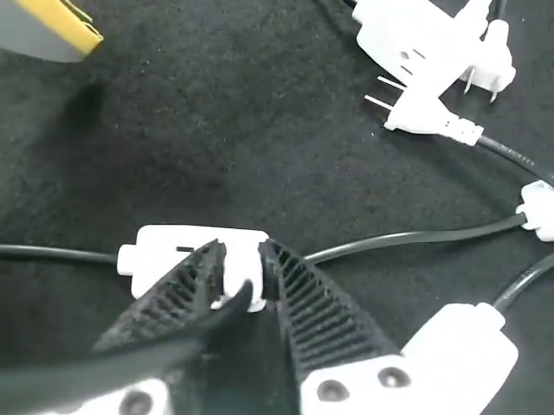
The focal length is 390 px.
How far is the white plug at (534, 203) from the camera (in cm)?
17.9
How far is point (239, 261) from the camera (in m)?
0.128
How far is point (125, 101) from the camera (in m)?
0.175
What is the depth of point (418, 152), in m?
0.187
